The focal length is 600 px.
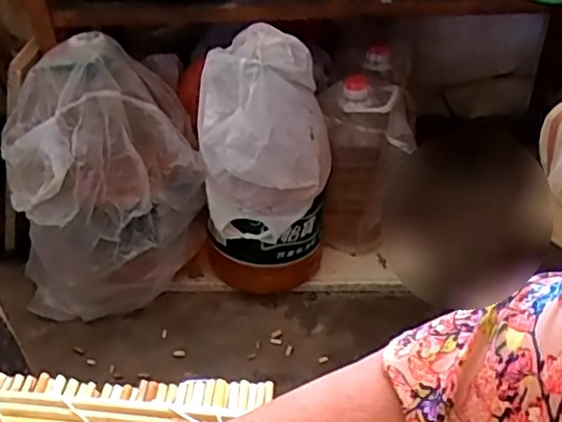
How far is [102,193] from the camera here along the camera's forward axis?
964 mm

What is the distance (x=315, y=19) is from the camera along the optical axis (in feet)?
3.487

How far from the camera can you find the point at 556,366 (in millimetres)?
232

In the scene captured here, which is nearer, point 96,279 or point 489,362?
point 489,362

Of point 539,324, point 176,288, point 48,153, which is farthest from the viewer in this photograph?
point 176,288

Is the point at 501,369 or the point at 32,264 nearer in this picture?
the point at 501,369

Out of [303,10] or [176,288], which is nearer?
[303,10]

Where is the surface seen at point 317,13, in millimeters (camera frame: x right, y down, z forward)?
(65, -349, 1054)

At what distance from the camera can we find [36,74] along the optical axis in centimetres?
92.4

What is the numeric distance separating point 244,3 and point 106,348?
2.158ft

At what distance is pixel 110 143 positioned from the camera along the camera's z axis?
3.112ft

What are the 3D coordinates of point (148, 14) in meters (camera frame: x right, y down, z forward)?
(-0.232, -0.343, 1.039)

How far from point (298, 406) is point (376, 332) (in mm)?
934

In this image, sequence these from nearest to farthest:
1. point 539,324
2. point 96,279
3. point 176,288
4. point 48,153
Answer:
point 539,324 → point 48,153 → point 96,279 → point 176,288

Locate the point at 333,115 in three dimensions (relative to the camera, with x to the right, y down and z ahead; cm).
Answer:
(9.8, -18.0, 111.9)

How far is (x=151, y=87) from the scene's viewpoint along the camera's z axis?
39.81 inches

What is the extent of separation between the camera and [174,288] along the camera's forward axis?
3.892 feet

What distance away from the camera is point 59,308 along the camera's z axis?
112.3 cm

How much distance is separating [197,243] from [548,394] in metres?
0.946

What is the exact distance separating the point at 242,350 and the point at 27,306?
0.422m

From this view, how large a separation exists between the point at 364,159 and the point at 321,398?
889 millimetres

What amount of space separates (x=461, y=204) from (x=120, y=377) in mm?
738

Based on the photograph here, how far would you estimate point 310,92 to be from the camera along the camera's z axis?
100.5cm
